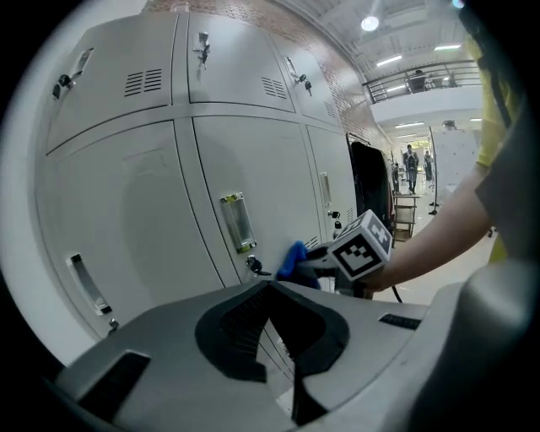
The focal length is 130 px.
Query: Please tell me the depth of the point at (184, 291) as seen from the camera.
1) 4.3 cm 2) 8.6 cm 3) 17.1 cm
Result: 3
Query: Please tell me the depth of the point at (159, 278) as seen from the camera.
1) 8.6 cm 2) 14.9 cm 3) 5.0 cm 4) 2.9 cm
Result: 2
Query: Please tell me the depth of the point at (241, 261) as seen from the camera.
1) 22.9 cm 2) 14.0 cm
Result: 1
